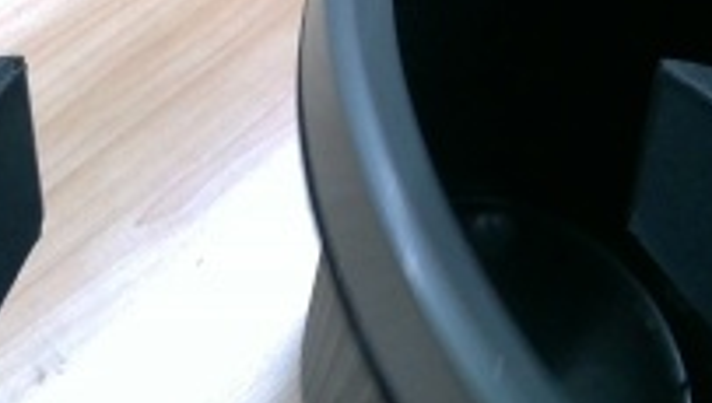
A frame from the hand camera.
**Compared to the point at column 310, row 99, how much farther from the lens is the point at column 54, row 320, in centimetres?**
23.9

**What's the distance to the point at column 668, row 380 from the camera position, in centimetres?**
33.9

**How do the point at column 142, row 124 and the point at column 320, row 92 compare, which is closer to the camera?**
point at column 320, row 92

